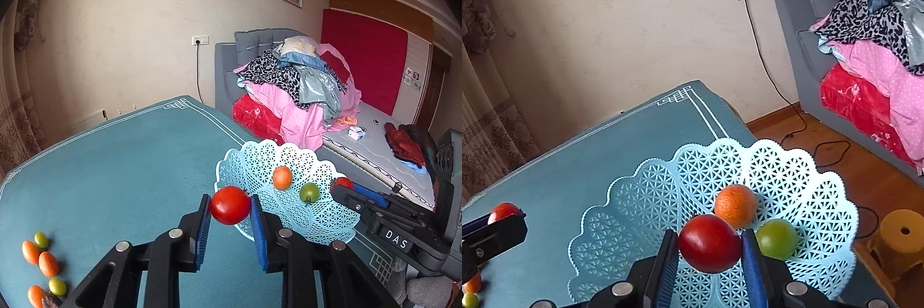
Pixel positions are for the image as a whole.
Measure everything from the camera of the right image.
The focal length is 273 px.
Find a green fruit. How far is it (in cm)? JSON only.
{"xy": [776, 239], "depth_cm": 18.9}
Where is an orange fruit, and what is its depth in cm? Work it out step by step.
Location: (735, 206)
Endpoints: (719, 192), (755, 219)
Span in the image = sqrt((755 - 719)^2 + (219 - 192)^2) = 45 px
Actual span: about 3.9 cm
Depth = focal length * actual span / span in the image = 273 * 3.9 / 45 = 23.7 cm
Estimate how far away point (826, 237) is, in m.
0.181
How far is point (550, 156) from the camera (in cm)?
57.9
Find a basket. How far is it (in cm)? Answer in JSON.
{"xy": [624, 230], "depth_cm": 23.6}
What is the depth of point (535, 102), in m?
1.346
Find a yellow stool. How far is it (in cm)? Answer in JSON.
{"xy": [903, 236], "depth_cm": 70.5}
